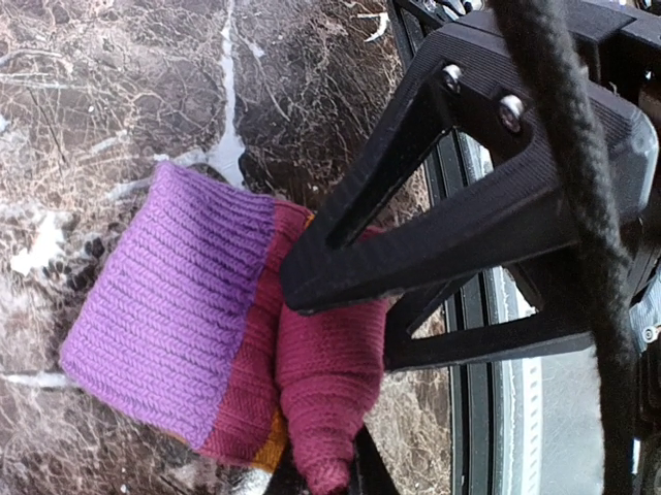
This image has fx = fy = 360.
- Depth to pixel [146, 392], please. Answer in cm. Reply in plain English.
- Pixel [146, 392] lies at roughly 7.3 centimetres from the camera.
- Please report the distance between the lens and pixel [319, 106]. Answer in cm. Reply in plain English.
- The distance from the camera to pixel [319, 106] is 15.1 centimetres.
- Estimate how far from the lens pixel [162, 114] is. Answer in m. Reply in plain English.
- Relative to the camera, pixel [162, 114] sits at a depth of 0.106 metres.
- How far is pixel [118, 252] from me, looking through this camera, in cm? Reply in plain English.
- From where the picture was taken, pixel [118, 252] is about 7.8 centimetres away.
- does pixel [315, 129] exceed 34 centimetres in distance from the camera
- No.
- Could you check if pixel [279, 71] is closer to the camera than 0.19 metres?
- Yes.
